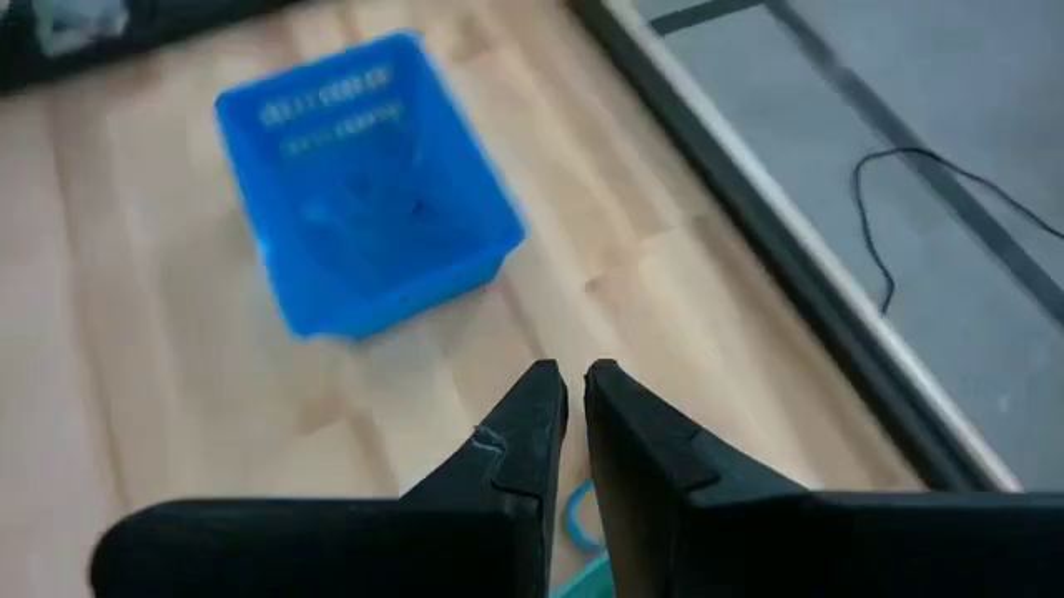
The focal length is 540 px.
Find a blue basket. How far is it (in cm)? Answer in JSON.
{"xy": [386, 223], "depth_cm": 31.5}
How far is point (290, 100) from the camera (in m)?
0.291
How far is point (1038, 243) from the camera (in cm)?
128.6
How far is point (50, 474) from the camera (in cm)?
26.0
